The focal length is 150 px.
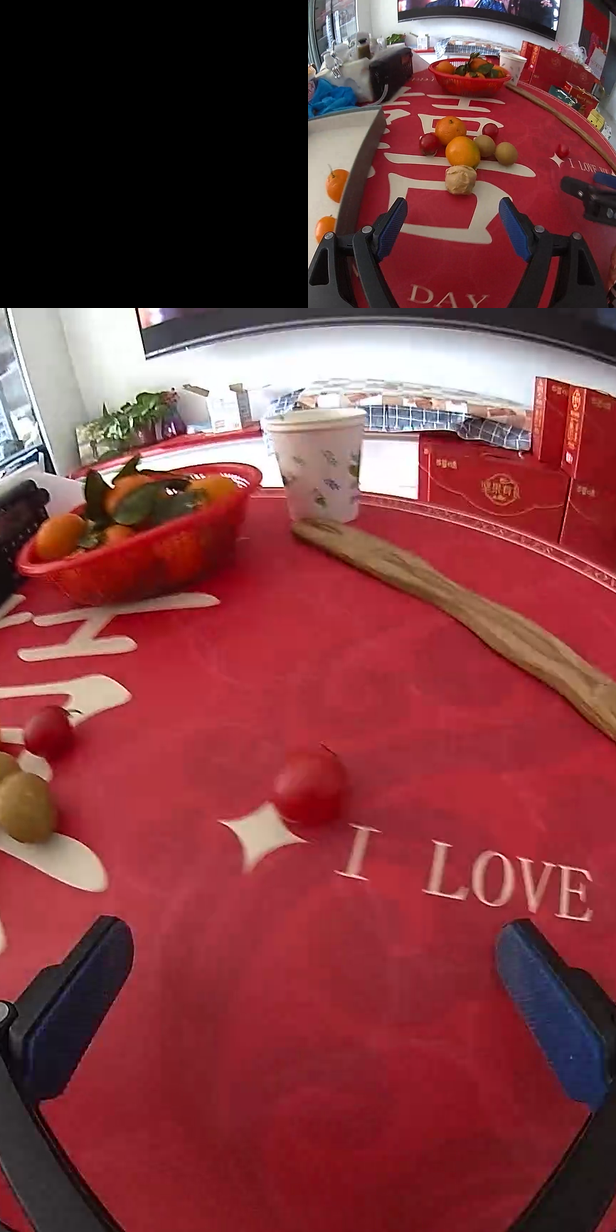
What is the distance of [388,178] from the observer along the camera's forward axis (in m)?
0.14

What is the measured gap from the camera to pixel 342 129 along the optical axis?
0.602 feet

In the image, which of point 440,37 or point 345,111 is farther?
point 440,37

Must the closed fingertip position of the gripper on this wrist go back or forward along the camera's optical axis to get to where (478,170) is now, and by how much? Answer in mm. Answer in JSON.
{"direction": "forward", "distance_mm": 32}

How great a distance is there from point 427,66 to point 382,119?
30.8cm

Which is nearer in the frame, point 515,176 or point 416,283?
point 416,283

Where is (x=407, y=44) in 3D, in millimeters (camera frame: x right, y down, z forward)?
(-627, -1360, 1316)

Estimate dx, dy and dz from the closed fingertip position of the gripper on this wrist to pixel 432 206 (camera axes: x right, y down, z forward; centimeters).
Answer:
(-1.9, 0.7, 0.0)

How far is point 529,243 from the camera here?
61mm

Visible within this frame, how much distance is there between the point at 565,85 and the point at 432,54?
1354 mm

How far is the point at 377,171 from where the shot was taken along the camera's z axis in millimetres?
146

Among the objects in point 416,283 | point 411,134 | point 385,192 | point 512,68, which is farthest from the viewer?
point 512,68

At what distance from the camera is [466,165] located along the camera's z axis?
0.442ft

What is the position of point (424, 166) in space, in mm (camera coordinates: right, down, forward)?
(-41, 14, 157)

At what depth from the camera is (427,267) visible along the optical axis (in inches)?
3.58

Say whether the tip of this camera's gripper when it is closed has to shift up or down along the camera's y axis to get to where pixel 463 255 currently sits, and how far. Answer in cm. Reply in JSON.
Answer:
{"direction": "down", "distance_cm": 4.3}

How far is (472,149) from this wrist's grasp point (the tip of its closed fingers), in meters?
0.05

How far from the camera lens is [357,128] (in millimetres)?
187

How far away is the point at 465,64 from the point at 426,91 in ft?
0.32

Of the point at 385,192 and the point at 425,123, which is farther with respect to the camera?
the point at 425,123

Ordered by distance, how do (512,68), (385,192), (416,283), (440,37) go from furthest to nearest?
1. (440,37)
2. (512,68)
3. (385,192)
4. (416,283)

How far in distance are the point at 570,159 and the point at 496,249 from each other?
182 mm

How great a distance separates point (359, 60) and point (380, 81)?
0.216ft

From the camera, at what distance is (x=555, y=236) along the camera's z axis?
0.206 ft

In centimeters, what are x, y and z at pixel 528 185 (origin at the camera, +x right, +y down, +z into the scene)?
(7.7, 3.5, 15.2)

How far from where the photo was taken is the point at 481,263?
9.7 centimetres

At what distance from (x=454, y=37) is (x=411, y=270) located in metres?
1.78
